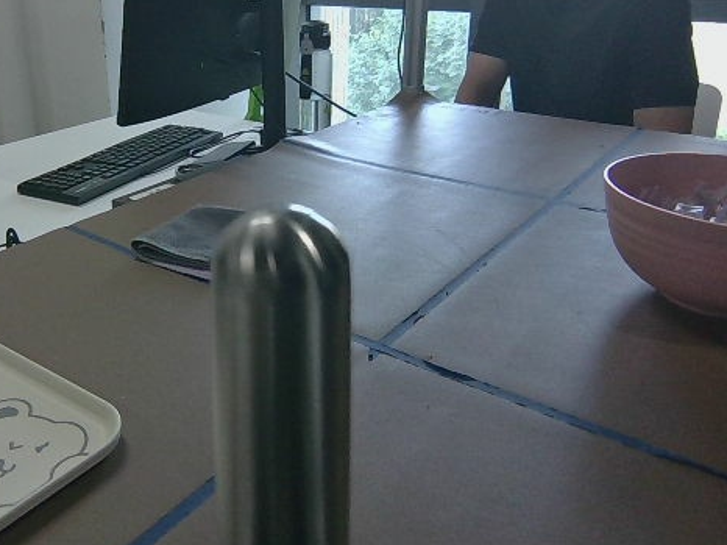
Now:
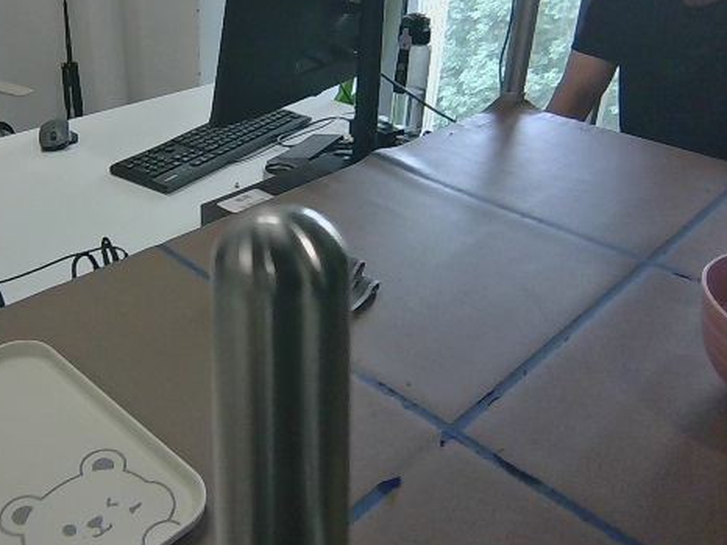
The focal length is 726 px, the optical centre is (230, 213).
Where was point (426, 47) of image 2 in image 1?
[327, 52]
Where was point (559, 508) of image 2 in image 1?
[494, 398]
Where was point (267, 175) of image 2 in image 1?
[180, 174]
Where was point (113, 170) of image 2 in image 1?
[21, 189]
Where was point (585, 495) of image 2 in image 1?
[519, 385]
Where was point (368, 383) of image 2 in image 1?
hidden
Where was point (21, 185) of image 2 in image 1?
out of view
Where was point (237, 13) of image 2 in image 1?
[134, 5]
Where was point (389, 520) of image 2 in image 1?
hidden
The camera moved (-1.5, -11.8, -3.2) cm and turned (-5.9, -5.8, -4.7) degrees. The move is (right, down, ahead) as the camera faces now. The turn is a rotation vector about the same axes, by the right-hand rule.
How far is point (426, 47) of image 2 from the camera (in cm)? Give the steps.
Same point in image 1: (327, 52)
Lens distortion: small
With the camera's turn undone = (327, 52) rotated by (5.9, 5.8, 4.7) degrees = (424, -21)
Shift in y = -21 - 47 = -68 px
Pixels from centre = -21 - 213 = -234 px
Depth = (focal length * move down - pixels from centre * move ahead) / shift = (726 * (-11.8) - (-234) * (-3.2)) / (-68) = (-8566.8 - 748.8) / (-68) = -9315.6 / (-68) = 137.0 cm
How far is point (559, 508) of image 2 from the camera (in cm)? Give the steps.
Same point in image 1: (494, 398)
Lens distortion: small
With the camera's turn undone = (494, 398) rotated by (5.9, 5.8, 4.7) degrees = (560, 350)
Shift in y = 350 - 508 = -158 px
Pixels from centre = 350 - 213 = 137 px
Depth = (focal length * move down - pixels from centre * move ahead) / shift = (726 * (-11.8) - 137 * (-3.2)) / (-158) = (-8566.8 - (-438.4)) / (-158) = -8128.4 / (-158) = 51.4 cm
